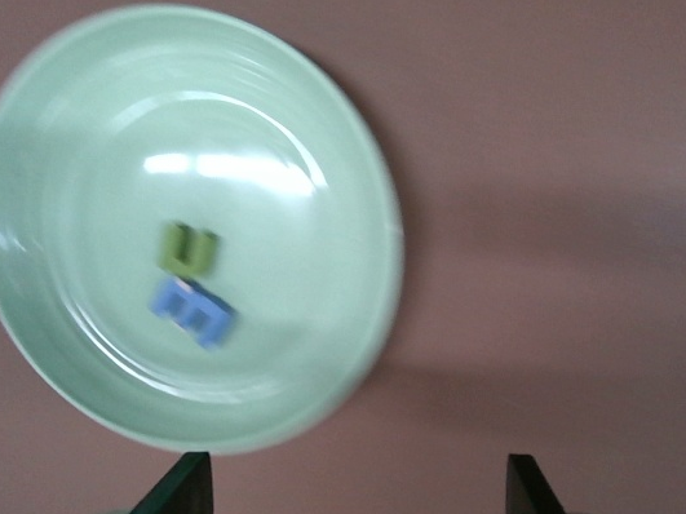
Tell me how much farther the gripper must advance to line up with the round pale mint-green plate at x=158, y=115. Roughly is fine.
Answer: approximately 8 centimeters
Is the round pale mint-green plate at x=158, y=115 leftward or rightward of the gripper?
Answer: left
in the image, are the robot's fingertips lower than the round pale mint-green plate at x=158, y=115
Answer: yes
